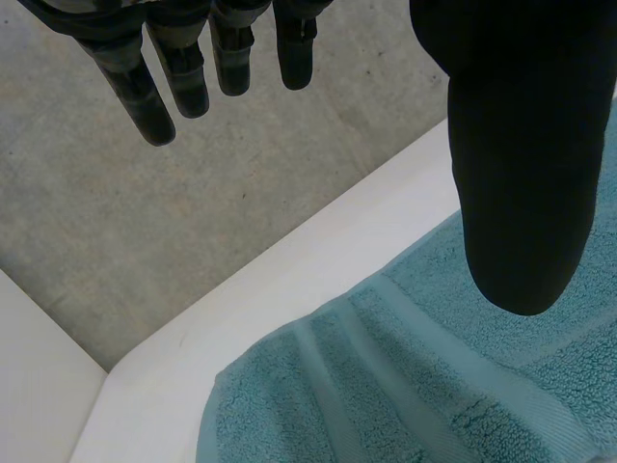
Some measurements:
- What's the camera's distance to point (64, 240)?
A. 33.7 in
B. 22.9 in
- B. 22.9 in
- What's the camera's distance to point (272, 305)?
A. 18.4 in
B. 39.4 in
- A. 18.4 in
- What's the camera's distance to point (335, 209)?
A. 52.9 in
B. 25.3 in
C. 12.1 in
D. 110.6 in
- B. 25.3 in
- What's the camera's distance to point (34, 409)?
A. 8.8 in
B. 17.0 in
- B. 17.0 in
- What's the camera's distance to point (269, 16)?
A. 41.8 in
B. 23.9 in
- B. 23.9 in
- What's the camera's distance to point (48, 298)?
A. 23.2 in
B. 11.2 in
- A. 23.2 in
